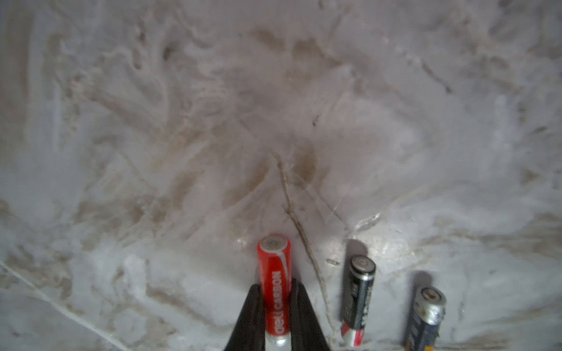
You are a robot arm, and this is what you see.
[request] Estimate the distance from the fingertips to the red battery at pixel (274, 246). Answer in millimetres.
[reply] ~31 millimetres.
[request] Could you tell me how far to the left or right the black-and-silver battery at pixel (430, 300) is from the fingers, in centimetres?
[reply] 6.4 centimetres to the right.
